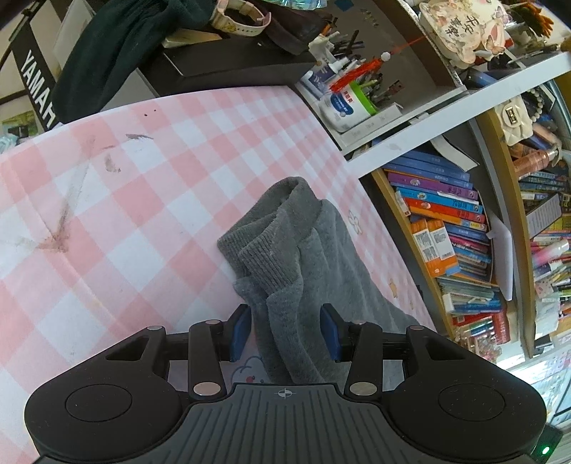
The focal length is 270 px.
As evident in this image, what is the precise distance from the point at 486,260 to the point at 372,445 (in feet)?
2.450

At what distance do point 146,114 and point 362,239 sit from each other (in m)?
0.330

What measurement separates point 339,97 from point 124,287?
1.714ft

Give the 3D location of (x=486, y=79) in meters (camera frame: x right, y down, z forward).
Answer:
(0.402, -0.334, 0.338)

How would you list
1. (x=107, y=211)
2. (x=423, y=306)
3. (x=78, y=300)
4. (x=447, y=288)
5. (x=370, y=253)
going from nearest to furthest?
(x=78, y=300) → (x=107, y=211) → (x=370, y=253) → (x=423, y=306) → (x=447, y=288)

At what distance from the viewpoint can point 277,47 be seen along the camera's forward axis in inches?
12.26

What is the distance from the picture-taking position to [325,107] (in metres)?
0.497

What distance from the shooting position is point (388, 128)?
0.487m

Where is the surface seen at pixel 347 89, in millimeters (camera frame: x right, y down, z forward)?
(126, -320, 464)

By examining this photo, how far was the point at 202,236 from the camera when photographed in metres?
0.162

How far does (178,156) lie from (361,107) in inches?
17.31

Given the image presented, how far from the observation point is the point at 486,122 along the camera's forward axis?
1.270 feet

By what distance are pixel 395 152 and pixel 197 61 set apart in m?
0.380

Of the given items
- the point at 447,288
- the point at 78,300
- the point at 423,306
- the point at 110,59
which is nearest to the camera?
the point at 78,300

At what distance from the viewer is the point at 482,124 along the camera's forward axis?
0.420 meters

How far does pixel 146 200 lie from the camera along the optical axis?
5.40 inches

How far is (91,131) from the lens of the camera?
116mm

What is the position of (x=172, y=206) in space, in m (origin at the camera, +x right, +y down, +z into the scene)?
(-0.069, -0.024, 0.151)

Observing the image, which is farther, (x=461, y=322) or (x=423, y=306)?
(x=461, y=322)

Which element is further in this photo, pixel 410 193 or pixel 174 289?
pixel 410 193

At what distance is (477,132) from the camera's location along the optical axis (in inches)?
18.14

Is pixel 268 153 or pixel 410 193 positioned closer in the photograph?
pixel 268 153

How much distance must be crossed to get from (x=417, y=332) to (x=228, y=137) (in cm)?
21.3
